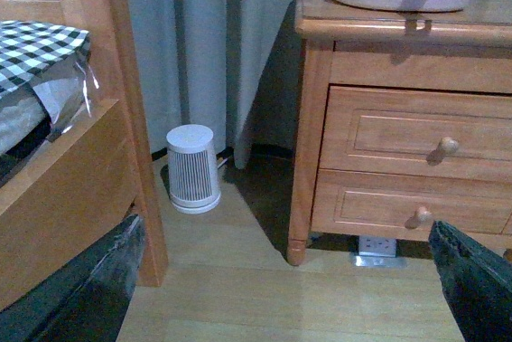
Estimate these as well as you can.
further back: the socket strip or the checked cover: socket strip
the small white fan heater major axis length (cm): 22
the small white fan heater_width (cm): 12
